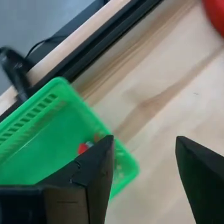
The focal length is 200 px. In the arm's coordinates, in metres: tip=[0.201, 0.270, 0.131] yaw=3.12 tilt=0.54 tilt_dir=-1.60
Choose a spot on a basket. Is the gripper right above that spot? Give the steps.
Basket: pixel (20, 155)
Spot straight below the gripper: (136, 151)
Error right in the picture ≈ -0.131 m
Error up in the picture ≈ -0.005 m
Picture right, in the arm's axes = (cos(yaw), sin(yaw)) = (cos(3.12), sin(3.12)) = (-1.000, 0.022)
Picture up, in the arm's axes = (-sin(yaw), cos(yaw)) = (-0.022, -1.000)
Move = error right × picture right + error up × picture up = -0.131 × (-1.000, 0.022) + (-0.005) × (-0.022, -1.000) = (0.131, 0.002) m
Target = tip + move = (0.201, 0.270) + (0.131, 0.002) = (0.332, 0.272) m
Distance to move = √(0.131² + 0.002²) = 0.131 m
Lined up (within 0.02 m)? 0.131 ≥ 0.02, so no
